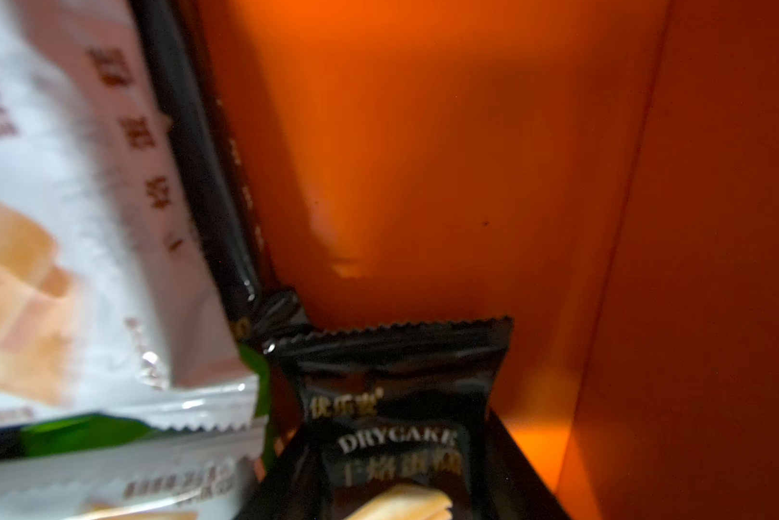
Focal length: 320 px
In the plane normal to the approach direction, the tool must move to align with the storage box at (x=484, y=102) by 1.7 cm to the right and 8.2 cm up.
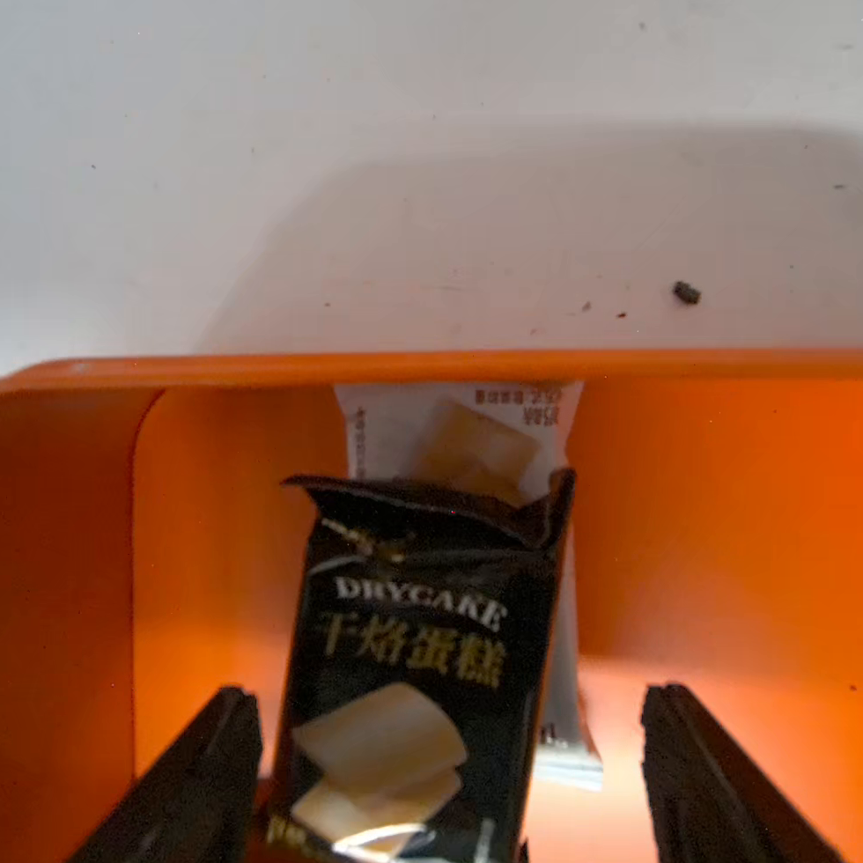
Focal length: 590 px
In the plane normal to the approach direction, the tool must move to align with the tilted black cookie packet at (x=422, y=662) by 0.5 cm to the left and 0.5 cm up.
